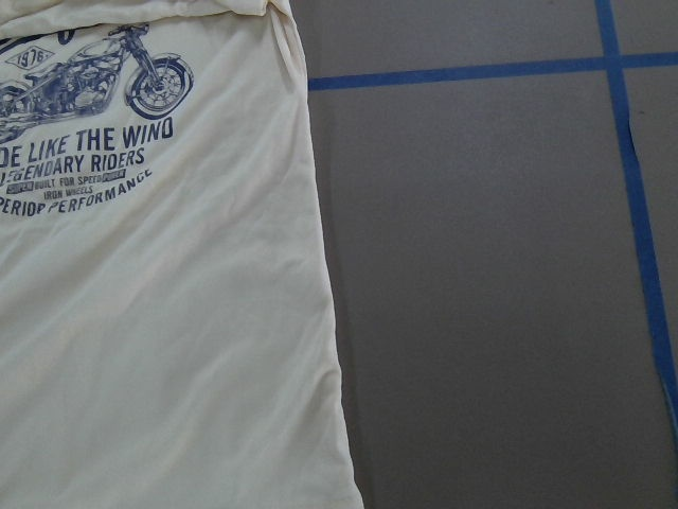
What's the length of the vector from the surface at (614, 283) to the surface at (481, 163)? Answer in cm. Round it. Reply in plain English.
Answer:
The direct distance between the surface at (614, 283) and the surface at (481, 163) works out to 10 centimeters.
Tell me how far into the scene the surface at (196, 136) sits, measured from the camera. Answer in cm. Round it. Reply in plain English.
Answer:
Seen from the camera, the surface at (196, 136) lies at a depth of 34 centimeters.
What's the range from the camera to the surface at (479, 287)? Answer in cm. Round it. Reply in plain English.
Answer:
The estimated depth of the surface at (479, 287) from the camera is 29 centimeters.
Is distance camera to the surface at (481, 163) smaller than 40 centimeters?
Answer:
Yes.
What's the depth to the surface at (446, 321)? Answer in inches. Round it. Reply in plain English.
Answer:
In this image, the depth of the surface at (446, 321) is roughly 11 inches.
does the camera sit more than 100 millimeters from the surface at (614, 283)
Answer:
Yes.
